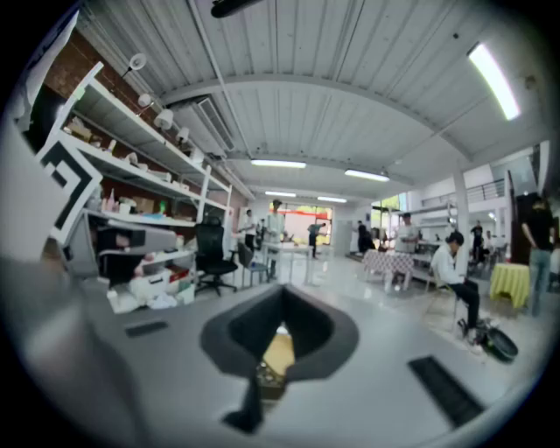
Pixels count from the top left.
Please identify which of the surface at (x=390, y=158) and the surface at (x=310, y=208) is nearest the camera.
surface at (x=390, y=158)
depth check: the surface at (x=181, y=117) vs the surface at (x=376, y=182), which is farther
surface at (x=376, y=182)
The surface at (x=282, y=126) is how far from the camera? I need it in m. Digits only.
2.13
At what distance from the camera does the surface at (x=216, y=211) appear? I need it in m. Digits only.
2.93
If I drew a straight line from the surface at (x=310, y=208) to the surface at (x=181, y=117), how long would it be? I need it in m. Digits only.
5.30
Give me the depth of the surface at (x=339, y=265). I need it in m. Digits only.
4.19
